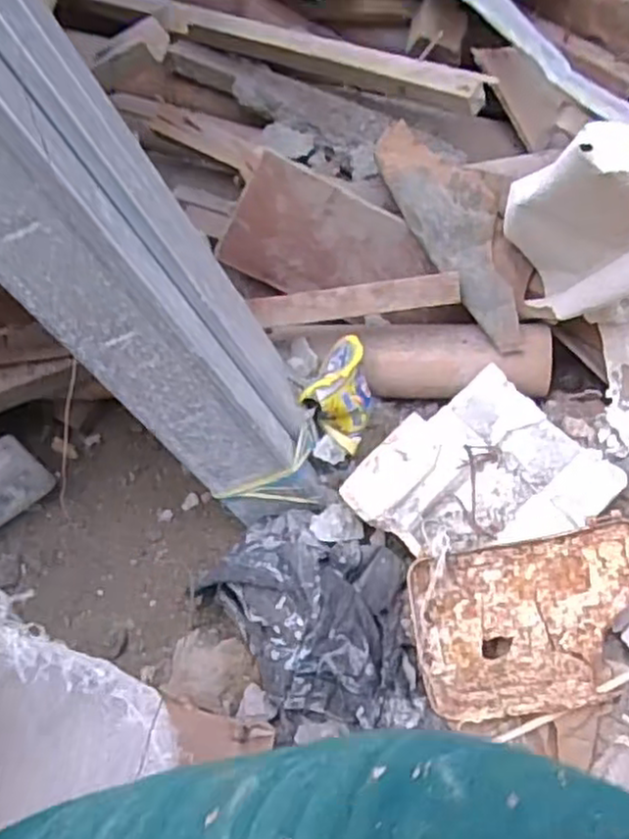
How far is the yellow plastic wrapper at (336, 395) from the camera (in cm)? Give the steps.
Opposite edges: (348, 334), (348, 456)
Real span ≈ 11.2 cm
Span in pixels = 456 − 334 = 122 px
Focal length ≈ 720 px
Distance = focal length × real span ÷ span in pixels = 720 × 11.2 ÷ 122 = 66.1 cm
